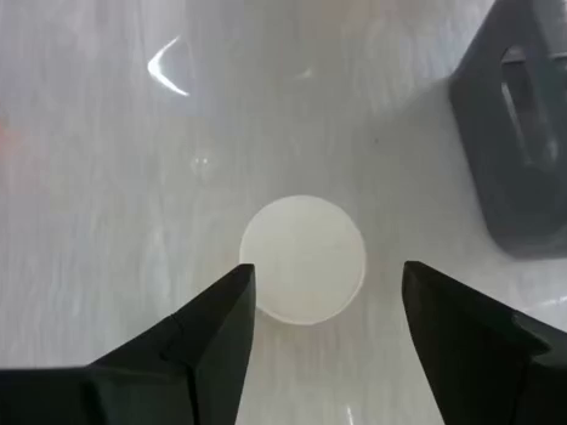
Looking at the image, does the matt grey bin at (557, 146) sit to the right of the end effector? Answer yes or no.
Answer:
yes
Tool frame: the matt grey bin at (557, 146)'s up/down offset from the tool axis?
Answer:
up 2.9 cm
Ignoring left-right and up-down, how far ahead of the fingers along the tool axis is the matt grey bin at (557, 146)?
Answer:
5.7 cm
